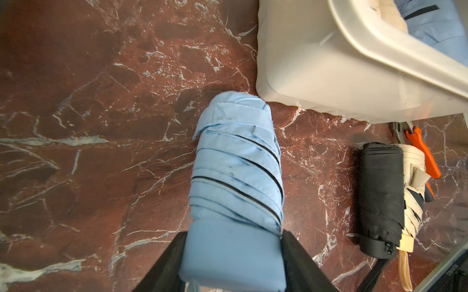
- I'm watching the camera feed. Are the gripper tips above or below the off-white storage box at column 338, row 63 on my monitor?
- below
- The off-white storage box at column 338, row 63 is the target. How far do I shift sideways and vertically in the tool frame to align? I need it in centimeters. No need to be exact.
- 8 centimeters right / 8 centimeters up
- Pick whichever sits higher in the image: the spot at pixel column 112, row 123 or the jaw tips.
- the spot at pixel column 112, row 123
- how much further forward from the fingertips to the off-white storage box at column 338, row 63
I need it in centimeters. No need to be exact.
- 7 centimeters
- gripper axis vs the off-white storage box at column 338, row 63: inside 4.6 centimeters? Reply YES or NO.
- NO
